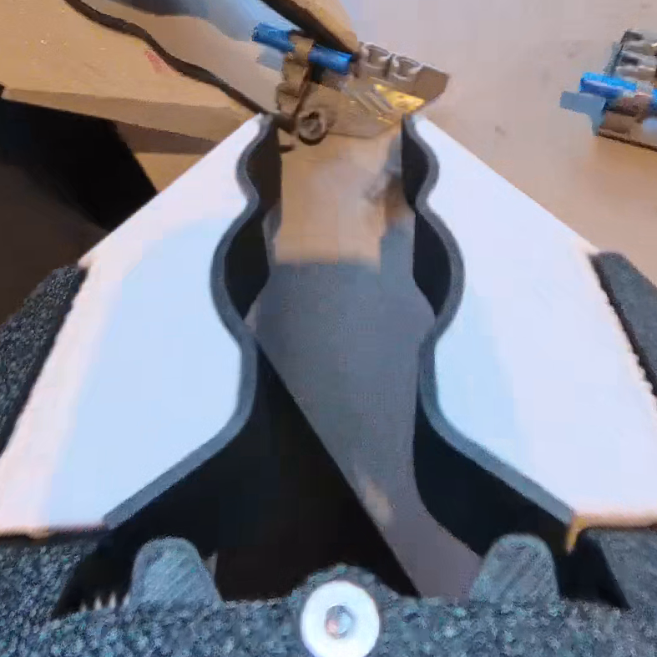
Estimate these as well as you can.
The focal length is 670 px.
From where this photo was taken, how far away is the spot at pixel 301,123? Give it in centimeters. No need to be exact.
16
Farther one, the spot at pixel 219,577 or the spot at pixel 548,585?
spot at pixel 219,577
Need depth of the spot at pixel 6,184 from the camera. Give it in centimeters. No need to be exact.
27
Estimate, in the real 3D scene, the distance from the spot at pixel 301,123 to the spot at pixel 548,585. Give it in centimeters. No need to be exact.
13
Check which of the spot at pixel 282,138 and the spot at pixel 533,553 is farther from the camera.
spot at pixel 282,138
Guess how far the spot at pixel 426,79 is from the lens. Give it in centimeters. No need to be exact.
16
